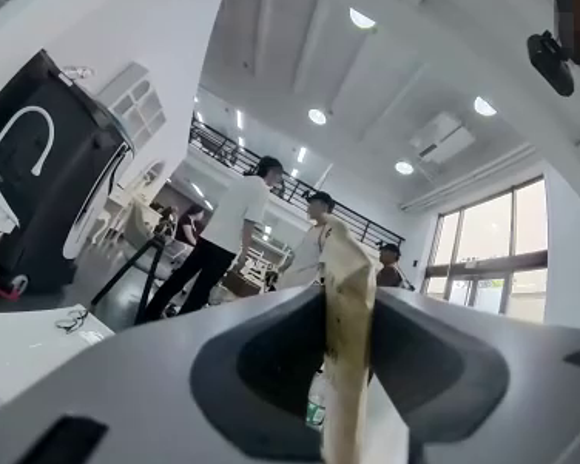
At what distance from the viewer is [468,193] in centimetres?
464.4

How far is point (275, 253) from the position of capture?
653.7cm

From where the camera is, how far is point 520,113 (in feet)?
2.95

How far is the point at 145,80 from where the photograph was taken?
6.830 ft

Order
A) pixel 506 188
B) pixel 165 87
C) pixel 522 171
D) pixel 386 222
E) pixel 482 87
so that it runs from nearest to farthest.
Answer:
pixel 482 87 → pixel 165 87 → pixel 522 171 → pixel 506 188 → pixel 386 222

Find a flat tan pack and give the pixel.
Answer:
(346, 404)

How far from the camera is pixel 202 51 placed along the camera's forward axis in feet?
8.78

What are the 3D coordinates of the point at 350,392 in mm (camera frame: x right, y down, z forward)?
(25, 79, 105)

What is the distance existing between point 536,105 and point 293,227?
576.9 cm

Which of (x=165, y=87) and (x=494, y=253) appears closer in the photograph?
(x=165, y=87)

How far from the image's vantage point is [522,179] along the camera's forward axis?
328.0cm

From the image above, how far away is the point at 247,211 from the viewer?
190.6 centimetres

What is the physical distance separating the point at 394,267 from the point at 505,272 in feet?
10.36

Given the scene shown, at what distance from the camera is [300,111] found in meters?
6.16

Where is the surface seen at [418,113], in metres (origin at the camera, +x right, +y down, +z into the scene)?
(2.950, -2.709, 4.349)

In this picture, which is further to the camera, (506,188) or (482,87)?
(506,188)

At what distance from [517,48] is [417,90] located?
12.915 feet

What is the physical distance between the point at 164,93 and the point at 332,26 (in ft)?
12.41
